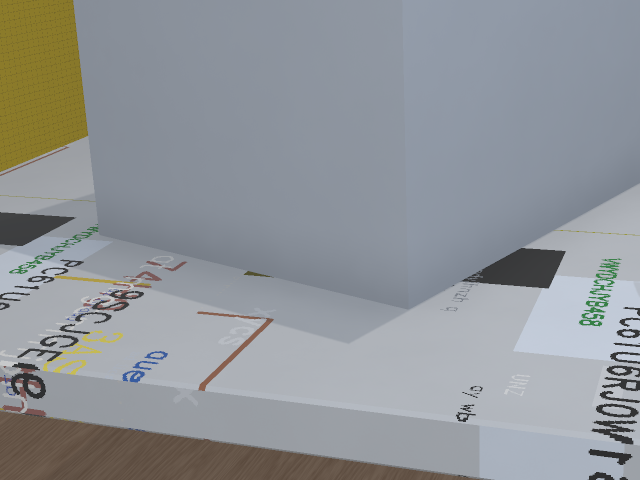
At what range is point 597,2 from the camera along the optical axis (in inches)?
28.39

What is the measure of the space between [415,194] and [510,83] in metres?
0.11

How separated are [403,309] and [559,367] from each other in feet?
0.35

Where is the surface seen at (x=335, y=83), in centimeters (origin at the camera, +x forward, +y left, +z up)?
(59.2, -0.8, 8.5)

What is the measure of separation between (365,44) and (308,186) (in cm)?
9.4

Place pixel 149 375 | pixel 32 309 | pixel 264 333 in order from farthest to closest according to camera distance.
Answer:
pixel 32 309, pixel 264 333, pixel 149 375

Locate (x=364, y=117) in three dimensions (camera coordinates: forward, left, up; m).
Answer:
(0.585, -0.024, 0.066)

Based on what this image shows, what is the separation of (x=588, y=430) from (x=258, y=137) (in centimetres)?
27.0

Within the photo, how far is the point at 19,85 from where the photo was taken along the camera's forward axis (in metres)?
3.32

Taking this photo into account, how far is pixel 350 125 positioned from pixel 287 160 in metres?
0.05

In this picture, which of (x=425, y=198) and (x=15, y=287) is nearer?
(x=425, y=198)

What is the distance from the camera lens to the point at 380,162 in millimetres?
586

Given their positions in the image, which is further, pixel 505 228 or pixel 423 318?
pixel 505 228

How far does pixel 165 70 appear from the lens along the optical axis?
2.209 feet

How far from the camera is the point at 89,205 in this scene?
2.735ft

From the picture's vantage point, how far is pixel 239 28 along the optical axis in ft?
2.05

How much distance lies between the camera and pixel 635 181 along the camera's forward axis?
0.82m

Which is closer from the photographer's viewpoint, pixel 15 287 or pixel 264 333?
pixel 264 333

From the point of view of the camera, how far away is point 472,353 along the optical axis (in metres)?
0.54

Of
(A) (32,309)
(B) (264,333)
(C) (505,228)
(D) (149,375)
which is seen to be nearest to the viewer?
(D) (149,375)

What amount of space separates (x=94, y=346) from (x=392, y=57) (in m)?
0.22

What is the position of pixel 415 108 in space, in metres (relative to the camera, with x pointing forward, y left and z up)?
(0.575, -0.050, 0.069)

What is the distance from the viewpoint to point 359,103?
0.58 meters
